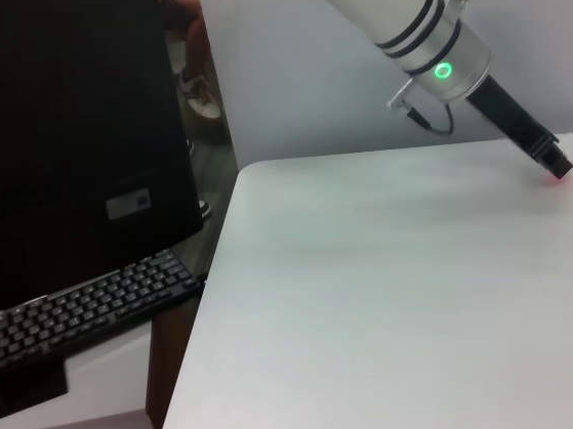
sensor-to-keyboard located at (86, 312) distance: 83 cm
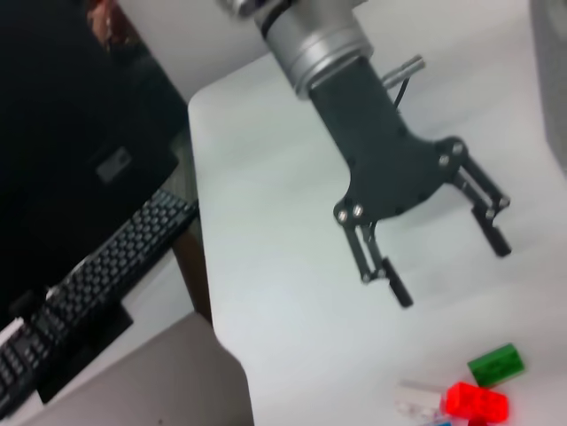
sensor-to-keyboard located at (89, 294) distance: 86 cm
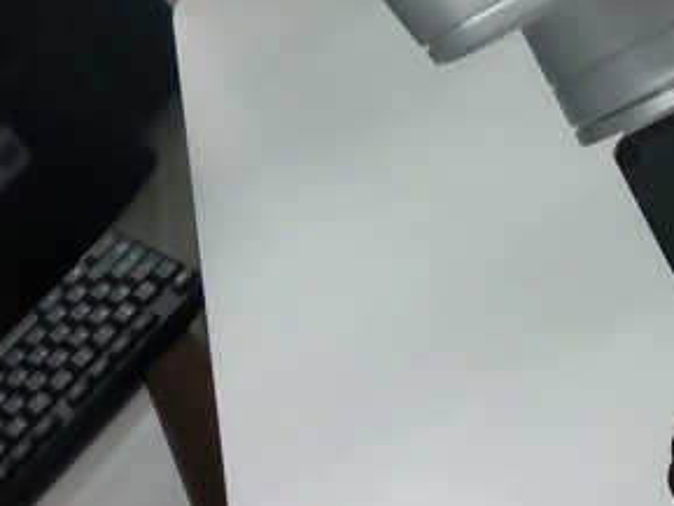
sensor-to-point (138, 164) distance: 86 cm
